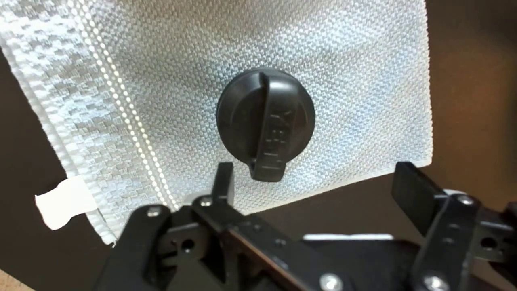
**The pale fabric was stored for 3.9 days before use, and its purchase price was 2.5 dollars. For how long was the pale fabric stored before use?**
The pale fabric was stored for 3.9 days before use.

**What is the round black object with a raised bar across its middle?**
A cap or knob

**How wide should I open the fingers to get around the lid @ <250, 117>? A rough figure will do.**
approx. 0.07 meters

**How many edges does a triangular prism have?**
Nine edges

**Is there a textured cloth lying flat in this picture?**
Yes, a textured cloth is lying flat on the surface.

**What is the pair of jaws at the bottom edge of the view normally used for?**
Gripping and picking up objects

**Quick one: depth of the lid @ <250, 117>? A rough figure will do.**
approx. 0.20 meters

